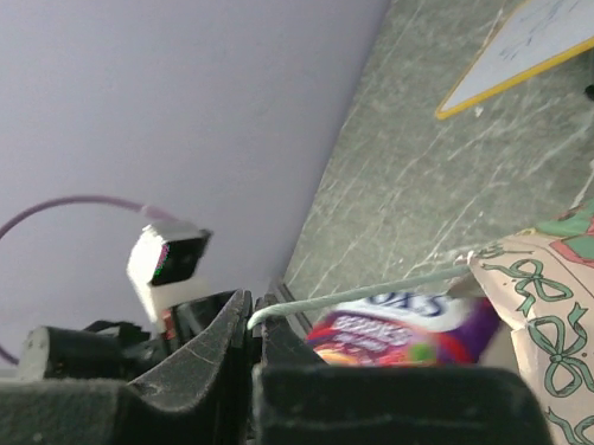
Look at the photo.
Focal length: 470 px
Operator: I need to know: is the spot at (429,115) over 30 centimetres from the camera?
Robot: yes
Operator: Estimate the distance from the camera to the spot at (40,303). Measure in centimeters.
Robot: 85.7
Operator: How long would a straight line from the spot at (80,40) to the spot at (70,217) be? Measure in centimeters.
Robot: 29.9
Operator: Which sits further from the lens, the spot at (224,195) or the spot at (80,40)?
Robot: spot at (224,195)
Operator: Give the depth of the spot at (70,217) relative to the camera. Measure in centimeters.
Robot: 81.7
